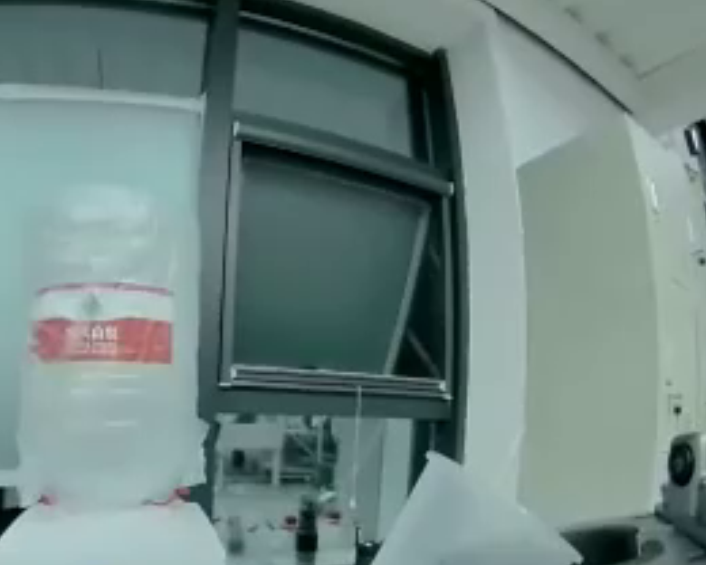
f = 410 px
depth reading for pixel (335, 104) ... 1.8 m
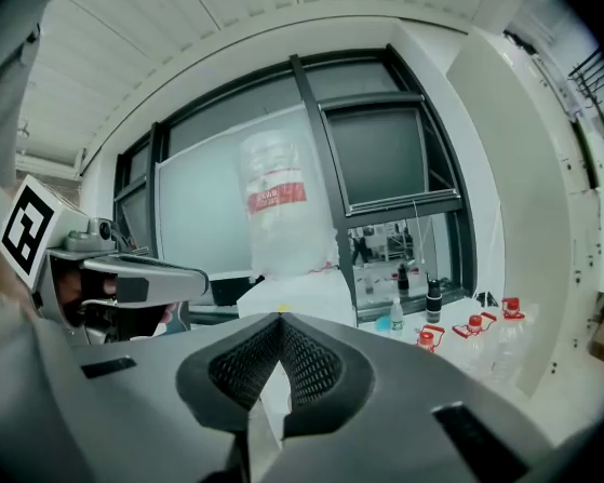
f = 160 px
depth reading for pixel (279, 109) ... 1.1 m
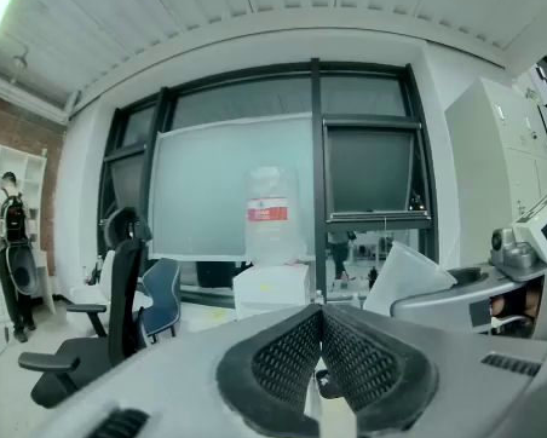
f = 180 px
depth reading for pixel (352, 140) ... 1.4 m
